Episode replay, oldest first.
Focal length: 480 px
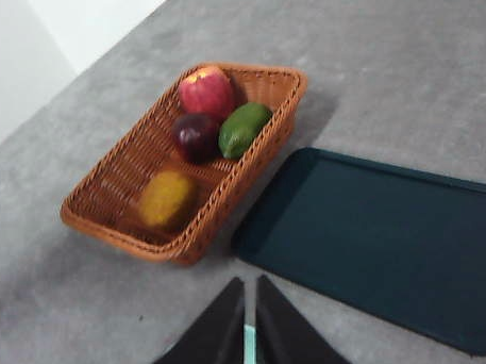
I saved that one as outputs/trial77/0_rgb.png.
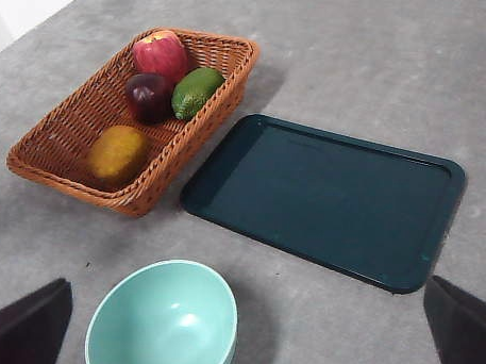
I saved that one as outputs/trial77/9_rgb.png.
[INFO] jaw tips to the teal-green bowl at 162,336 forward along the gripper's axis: 0.234 metres.
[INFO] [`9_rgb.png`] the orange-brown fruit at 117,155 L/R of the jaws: Left.
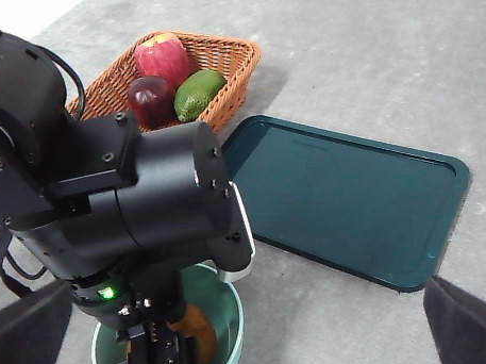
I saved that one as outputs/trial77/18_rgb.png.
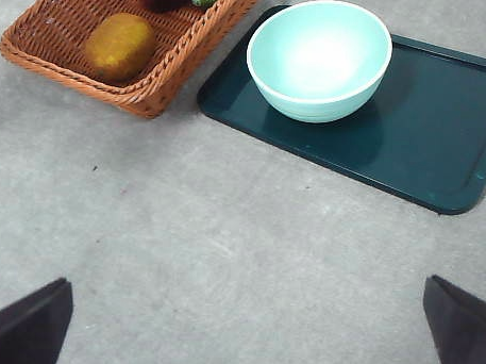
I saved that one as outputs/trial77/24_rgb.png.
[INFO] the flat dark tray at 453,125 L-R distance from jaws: 0.172 metres right.
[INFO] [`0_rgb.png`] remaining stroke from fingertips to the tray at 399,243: 0.286 metres.
